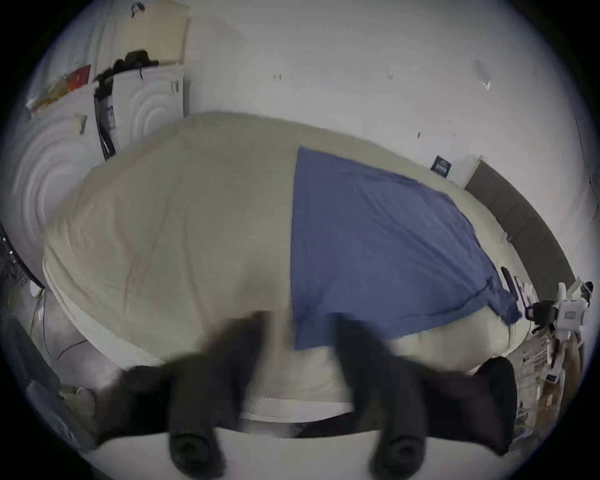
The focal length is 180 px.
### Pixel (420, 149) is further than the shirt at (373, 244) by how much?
25.9 inches.

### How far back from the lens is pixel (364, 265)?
10.3 inches.

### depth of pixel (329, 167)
17.8 inches.

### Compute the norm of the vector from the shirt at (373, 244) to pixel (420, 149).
46.2 inches.

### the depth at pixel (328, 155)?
20.2 inches.

